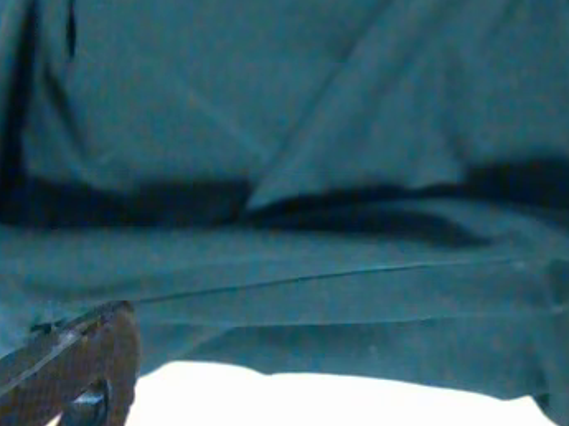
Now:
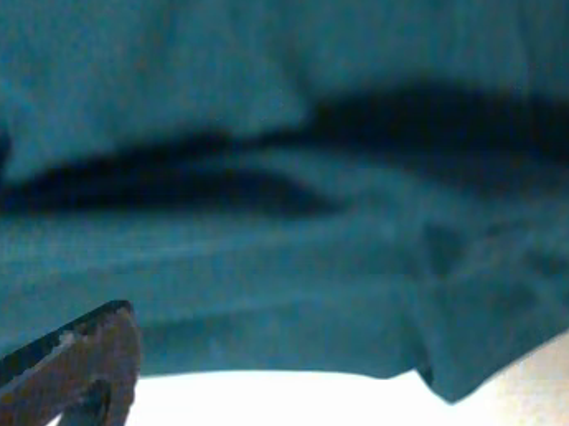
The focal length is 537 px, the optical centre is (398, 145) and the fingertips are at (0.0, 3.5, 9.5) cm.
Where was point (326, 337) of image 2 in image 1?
[463, 356]
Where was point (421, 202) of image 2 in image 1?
[547, 243]
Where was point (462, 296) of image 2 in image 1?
out of view
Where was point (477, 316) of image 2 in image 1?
out of view
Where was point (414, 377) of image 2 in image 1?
[531, 402]
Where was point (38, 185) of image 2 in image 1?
[270, 214]
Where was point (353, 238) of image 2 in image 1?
[492, 268]
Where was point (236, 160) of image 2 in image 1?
[410, 204]
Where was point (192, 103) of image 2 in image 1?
[381, 162]
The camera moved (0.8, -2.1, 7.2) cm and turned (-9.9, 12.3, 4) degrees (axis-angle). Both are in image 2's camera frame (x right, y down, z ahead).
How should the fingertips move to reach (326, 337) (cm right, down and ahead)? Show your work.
Match in image 1: (463, 356)
Lens distortion: small
With the camera's turn undone = (463, 356) rotated by (9.9, -12.3, -4) degrees = (357, 253)
Disparity in y = 253 − 337 = -84 px
Pixels from centre = 253 − 145 = 108 px
Depth = (focal length × move down − pixels from centre × move ahead) ÷ disparity = (537 × (-2.1) − 108 × 7.2) ÷ (-84) = (-1127.7 − 777.6) ÷ (-84) = -1905.3 ÷ (-84) = 22.7 cm
Right of the camera = (x − centre x) × depth ÷ focal length = (326 − 398) × 22.7 ÷ 537 = -3.0 cm
Down from the camera = (y − centre y) × depth ÷ focal length = (337 − 145) × 22.7 ÷ 537 = 8.1 cm
From the fingertips = (right, down, depth) − fingertips = (-3.0, 8.1, 22.7) − (0.0, 3.5, 9.5) = (-3.0, 4.6, 13.2) cm
If I closed now, would that point be between the fingertips? no
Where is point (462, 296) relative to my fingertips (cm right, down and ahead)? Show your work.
Match in image 1: out of view, so can't triangulate
Depth ≈ 21.2 cm
Right of the camera = (x − centre x) × depth ÷ focal length = (462 − 398) × 21.2 ÷ 537 = 2.5 cm
Down from the camera = (y − centre y) × depth ÷ focal length = (296 − 145) × 21.2 ÷ 537 = 6.0 cm
From the fingertips = (right, down, depth) − fingertips = (2.5, 6.0, 21.2) − (0.0, 3.5, 9.5) = (2.5, 2.5, 11.7) cm
If I closed now, would that point be between the fingertips? no
